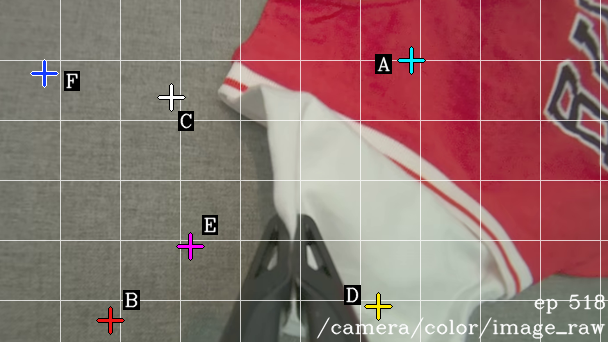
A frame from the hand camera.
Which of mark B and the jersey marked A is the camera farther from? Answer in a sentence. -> The jersey marked A is further away.
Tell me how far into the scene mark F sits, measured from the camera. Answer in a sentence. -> The camera is 5.5 inches from mark F.
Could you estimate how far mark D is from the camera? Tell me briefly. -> 5.1 inches.
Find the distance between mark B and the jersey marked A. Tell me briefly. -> 6.6 inches or so.
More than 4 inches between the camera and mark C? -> Yes.
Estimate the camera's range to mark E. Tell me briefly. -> 5.2 inches or so.
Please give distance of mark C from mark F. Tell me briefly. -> Around 2.0 inches, point to point.
